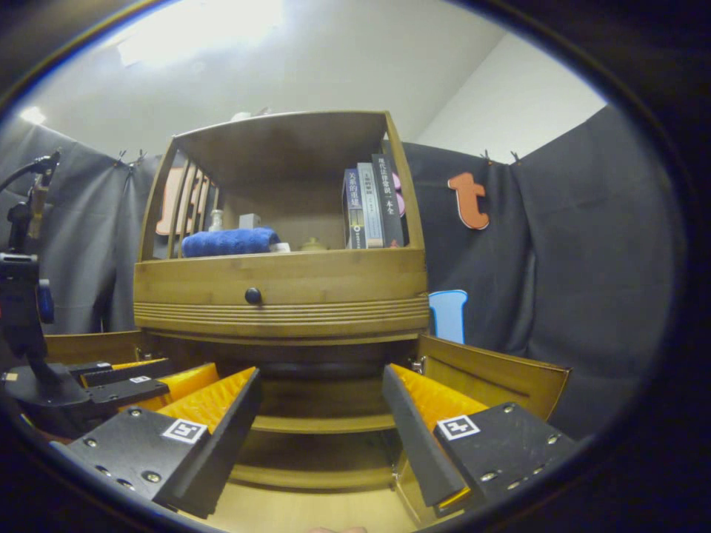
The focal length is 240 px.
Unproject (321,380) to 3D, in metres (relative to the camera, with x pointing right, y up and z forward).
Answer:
(-0.088, -0.379, 0.615)

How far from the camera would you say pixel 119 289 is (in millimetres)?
511

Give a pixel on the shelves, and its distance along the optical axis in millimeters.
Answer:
(320, 423), 384 millimeters

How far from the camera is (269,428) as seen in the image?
34.4cm

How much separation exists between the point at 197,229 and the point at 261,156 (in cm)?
32.2

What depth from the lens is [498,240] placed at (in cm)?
84.7

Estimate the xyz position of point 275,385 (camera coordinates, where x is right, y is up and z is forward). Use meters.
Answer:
(-0.212, -0.381, 0.562)

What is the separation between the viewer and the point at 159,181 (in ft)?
1.140

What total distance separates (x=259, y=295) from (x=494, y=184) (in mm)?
1087

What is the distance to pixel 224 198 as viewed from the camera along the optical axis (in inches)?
28.81

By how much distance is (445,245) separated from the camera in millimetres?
824

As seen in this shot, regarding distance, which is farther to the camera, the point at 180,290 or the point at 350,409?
the point at 350,409

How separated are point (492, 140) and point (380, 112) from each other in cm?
129.5

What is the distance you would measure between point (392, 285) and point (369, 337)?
93 mm

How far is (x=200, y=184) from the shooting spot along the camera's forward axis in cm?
58.0

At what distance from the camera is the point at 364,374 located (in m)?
0.646

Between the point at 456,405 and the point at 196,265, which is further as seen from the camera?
the point at 196,265

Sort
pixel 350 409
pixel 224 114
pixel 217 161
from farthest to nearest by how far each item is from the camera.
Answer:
pixel 224 114 → pixel 217 161 → pixel 350 409
